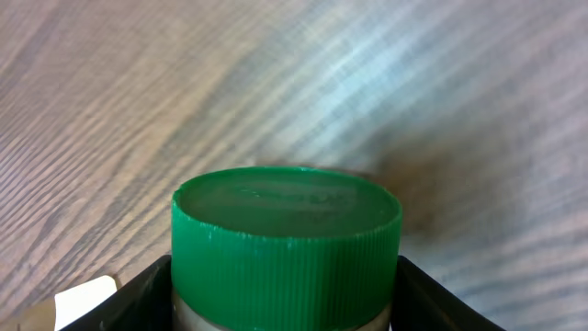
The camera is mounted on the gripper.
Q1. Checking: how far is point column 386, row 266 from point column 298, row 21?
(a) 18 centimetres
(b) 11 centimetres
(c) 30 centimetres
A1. (b)

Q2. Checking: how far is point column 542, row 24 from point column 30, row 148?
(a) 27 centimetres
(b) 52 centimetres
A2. (a)

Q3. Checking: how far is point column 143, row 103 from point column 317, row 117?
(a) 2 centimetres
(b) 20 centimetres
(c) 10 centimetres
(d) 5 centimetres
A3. (c)

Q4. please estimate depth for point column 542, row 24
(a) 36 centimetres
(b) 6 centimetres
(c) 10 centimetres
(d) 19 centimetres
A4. (c)

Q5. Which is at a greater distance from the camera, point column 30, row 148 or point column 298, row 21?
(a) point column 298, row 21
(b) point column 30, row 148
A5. (b)

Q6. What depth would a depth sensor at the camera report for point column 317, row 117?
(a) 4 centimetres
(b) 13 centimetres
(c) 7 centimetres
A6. (b)

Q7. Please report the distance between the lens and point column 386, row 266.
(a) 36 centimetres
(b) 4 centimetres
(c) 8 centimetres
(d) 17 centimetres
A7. (c)

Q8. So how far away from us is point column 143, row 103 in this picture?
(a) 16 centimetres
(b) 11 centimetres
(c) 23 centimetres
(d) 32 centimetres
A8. (a)

